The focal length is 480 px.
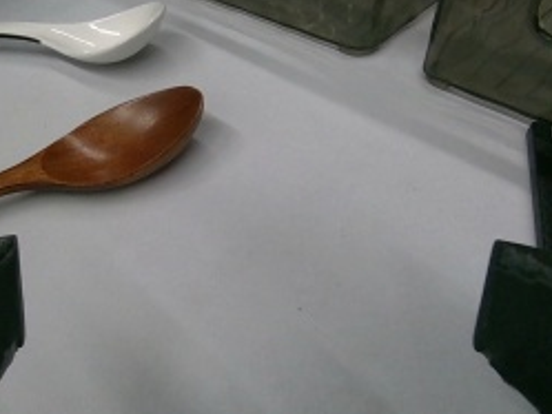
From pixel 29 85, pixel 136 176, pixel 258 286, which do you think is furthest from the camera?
pixel 29 85

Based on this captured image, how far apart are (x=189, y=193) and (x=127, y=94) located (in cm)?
7.3

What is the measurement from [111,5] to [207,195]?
0.554 ft

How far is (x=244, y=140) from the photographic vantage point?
192mm

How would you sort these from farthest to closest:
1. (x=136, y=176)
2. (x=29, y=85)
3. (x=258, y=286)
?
(x=29, y=85), (x=136, y=176), (x=258, y=286)

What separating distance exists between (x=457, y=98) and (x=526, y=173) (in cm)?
4.3

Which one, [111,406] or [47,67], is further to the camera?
[47,67]

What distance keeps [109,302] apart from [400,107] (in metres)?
0.13

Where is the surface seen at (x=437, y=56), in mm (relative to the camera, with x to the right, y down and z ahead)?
(62, -59, 200)

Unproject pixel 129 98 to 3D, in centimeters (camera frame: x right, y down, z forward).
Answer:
(-6.7, -5.0, 21.4)

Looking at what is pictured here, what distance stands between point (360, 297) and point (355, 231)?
2.5cm

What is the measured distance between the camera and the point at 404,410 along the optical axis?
12.4 cm

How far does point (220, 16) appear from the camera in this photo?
0.840 ft

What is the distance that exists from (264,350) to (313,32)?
157mm

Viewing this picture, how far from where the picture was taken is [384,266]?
152mm

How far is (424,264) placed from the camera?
0.15 meters

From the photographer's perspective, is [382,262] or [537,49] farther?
[537,49]

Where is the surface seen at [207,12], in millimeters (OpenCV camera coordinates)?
(-38, -105, 260)

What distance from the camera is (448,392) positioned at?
0.417 feet

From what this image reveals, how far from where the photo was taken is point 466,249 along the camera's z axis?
15.6cm

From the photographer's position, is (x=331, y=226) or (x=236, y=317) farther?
(x=331, y=226)

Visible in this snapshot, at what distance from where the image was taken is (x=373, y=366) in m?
0.13

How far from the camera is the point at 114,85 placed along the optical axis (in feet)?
0.73
